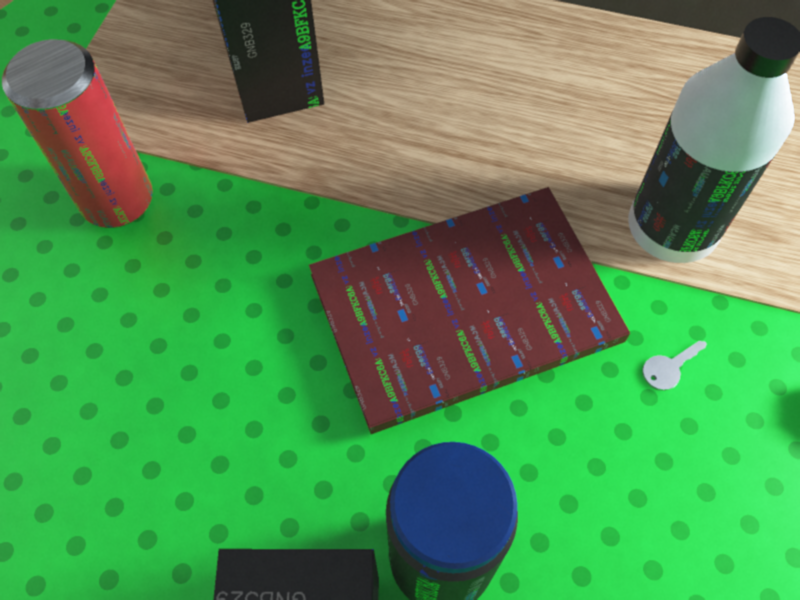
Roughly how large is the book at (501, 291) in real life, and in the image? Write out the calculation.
Actual size ≈ 17.7 cm
Edges: (339, 350), (589, 259)
Size in the image = √((589 − 339)² + (350 − 259)²) = 266 px
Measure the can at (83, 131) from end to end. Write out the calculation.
Actual size ≈ 13.5 cm
Edges: (30, 45), (137, 217)
Size in the image = √((137 − 30)² + (217 − 45)²) = 203 px
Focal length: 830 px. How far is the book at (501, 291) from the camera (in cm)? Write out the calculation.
Distance = focal length × actual size / size in the image = 830 × 17.7 / 266 = 55.2 cm
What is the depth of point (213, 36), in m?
0.67
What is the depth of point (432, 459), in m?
0.37
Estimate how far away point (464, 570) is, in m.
0.36
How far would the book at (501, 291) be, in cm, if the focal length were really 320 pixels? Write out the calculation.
Distance = focal length × actual size / size in the image = 320 × 17.7 / 266 = 21.3 cm
